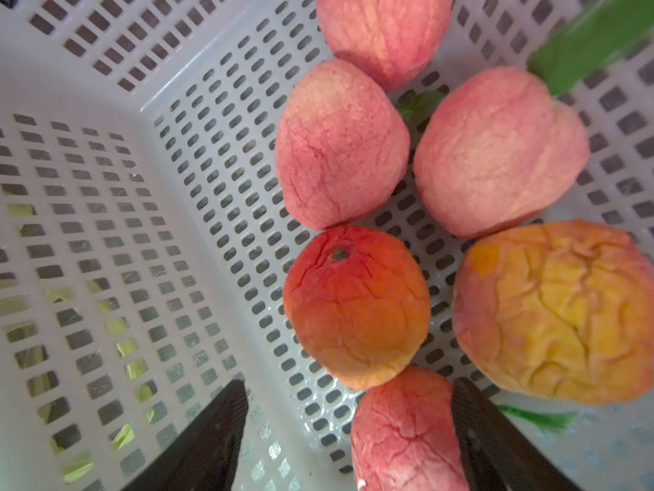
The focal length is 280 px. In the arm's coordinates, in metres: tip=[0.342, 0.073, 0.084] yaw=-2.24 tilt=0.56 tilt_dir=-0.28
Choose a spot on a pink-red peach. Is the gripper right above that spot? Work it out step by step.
Pink-red peach: pixel (407, 433)
Going straight down, the gripper lands at: (356, 376)
Error right in the image: about 0.020 m
Error up in the image: about -0.021 m
Image right, in the arm's axes = (cos(yaw), sin(yaw)) = (cos(-2.24), sin(-2.24)) = (-0.620, -0.784)
Image up, in the arm's axes = (-sin(yaw), cos(yaw)) = (0.784, -0.620)
Move = error right * image right + error up * image up = 0.020 * (-0.620, -0.784) + (-0.021) * (0.784, -0.620) = (-0.029, -0.003) m
Target = tip + move = (0.342, 0.073) + (-0.029, -0.003) = (0.313, 0.070) m
Distance to move = sqrt((-0.029)^2 + (-0.003)^2) = 0.029 m
Lined up (within 0.02 m)? 0.029 >= 0.02, so no
